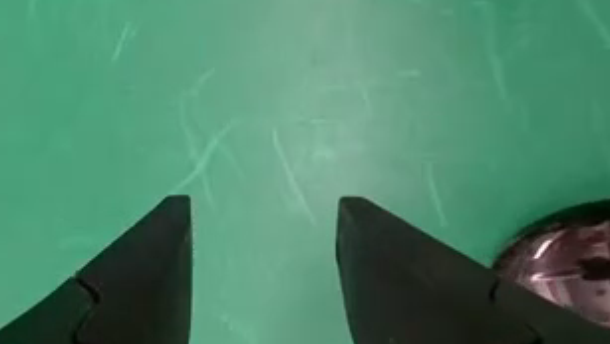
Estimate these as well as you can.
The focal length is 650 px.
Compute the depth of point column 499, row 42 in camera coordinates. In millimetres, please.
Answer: ~191 millimetres
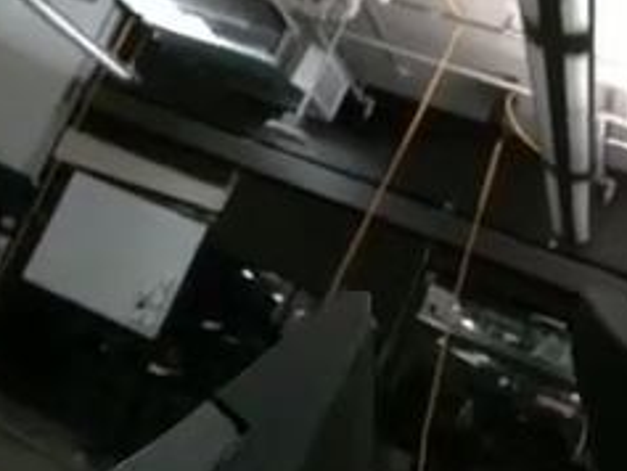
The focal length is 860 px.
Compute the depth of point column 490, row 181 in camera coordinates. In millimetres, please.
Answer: ~5380 millimetres
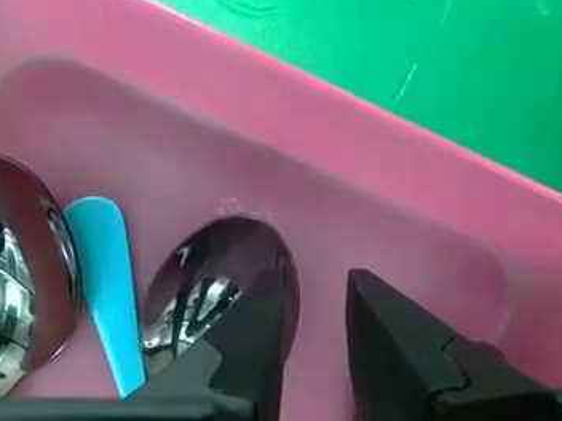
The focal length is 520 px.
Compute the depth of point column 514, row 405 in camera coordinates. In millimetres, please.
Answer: ~53 millimetres
